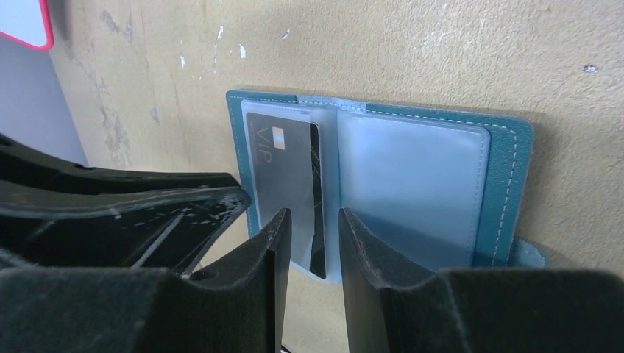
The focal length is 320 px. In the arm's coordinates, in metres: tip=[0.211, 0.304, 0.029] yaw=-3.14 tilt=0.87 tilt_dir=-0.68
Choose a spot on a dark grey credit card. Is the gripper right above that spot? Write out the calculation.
Dark grey credit card: pixel (285, 143)
Spot straight below the gripper: (328, 207)
Offset right in the image ~ -0.028 m
Offset up in the image ~ 0.028 m
Image right, in the arm's axes = (cos(yaw), sin(yaw)) = (cos(-3.14), sin(-3.14)) = (-1.000, -0.002)
Image up, in the arm's axes = (-sin(yaw), cos(yaw)) = (0.002, -1.000)
Move = offset right * image right + offset up * image up = -0.028 * (-1.000, -0.002) + 0.028 * (0.002, -1.000) = (0.028, -0.028) m
Target = tip + move = (0.211, 0.304) + (0.028, -0.028) = (0.239, 0.276) m
Length of the move = sqrt(0.028**2 + (-0.028)**2) = 0.040 m
Lined up (within 0.02 m)? 0.040 >= 0.02, so no
